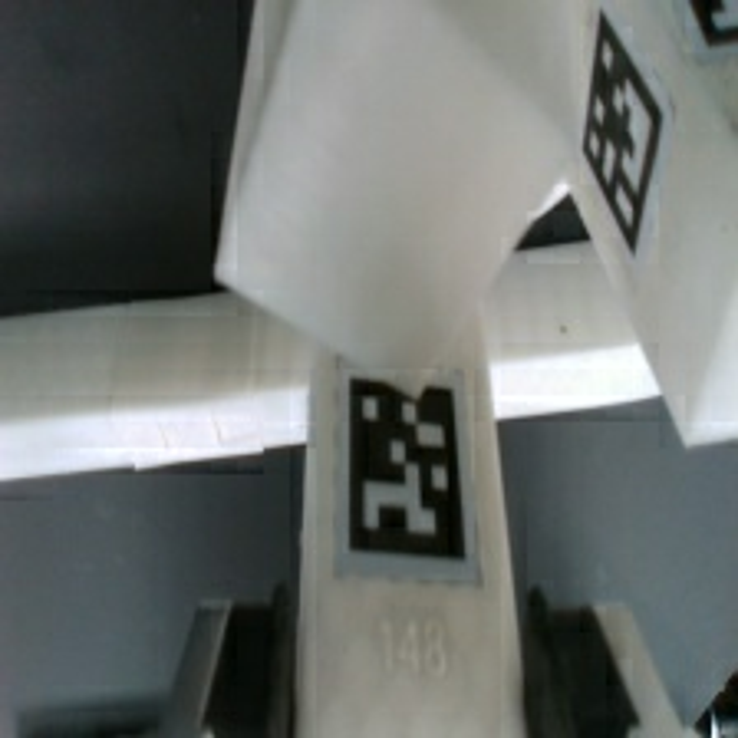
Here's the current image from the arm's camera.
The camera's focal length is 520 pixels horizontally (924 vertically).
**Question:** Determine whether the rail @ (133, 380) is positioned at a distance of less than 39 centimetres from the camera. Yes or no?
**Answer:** Yes.

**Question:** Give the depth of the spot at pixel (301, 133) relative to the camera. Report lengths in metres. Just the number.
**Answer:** 0.067

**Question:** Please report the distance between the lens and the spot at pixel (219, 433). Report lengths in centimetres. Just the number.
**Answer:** 19.4

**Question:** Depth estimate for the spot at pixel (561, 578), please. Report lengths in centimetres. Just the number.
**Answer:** 33.2

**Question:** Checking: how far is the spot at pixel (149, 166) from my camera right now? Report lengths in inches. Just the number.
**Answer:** 7.1

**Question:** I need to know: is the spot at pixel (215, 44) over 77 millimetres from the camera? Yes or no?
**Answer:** Yes.

